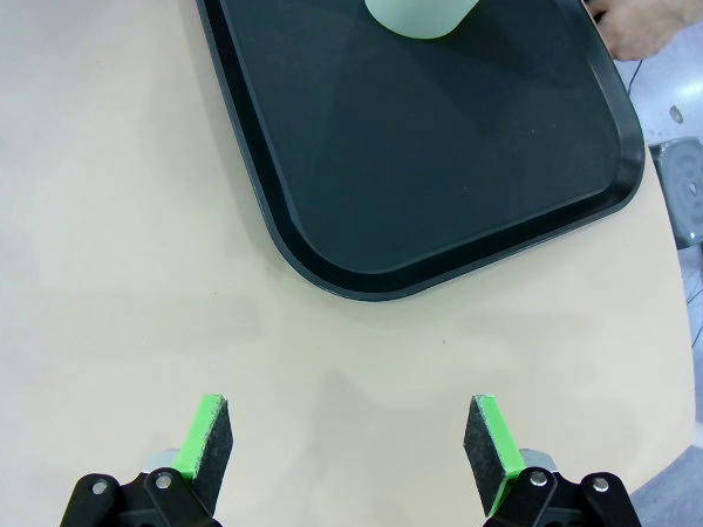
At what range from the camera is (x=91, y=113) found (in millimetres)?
225

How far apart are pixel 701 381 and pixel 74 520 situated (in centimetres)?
195.2

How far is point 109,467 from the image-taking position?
0.727 feet

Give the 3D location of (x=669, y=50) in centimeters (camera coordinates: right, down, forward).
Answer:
(140.5, -97.1, 132.9)

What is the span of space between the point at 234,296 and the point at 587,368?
9.39 inches

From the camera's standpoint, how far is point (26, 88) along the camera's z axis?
0.22 meters

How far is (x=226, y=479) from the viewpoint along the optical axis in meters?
0.23

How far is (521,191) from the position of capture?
9.83 inches

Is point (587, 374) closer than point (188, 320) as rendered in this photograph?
No

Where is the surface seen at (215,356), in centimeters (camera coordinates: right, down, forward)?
(-7.9, 5.3, 23.2)

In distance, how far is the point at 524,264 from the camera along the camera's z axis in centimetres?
25.4

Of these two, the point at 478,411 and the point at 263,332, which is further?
the point at 263,332

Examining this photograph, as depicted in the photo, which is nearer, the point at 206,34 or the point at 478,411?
the point at 478,411

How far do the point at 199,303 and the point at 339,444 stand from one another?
117 millimetres

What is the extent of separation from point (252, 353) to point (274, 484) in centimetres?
8.5

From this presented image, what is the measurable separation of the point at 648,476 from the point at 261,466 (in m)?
0.32

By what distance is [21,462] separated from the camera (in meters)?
0.21

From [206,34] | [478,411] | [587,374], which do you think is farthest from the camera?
[587,374]

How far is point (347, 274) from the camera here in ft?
0.77

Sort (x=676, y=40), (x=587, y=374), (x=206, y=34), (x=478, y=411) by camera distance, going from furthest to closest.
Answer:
(x=676, y=40), (x=587, y=374), (x=206, y=34), (x=478, y=411)

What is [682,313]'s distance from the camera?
270 mm

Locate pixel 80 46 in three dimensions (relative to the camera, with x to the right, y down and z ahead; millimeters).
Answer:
(-188, -152, 223)

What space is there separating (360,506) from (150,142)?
0.26 metres
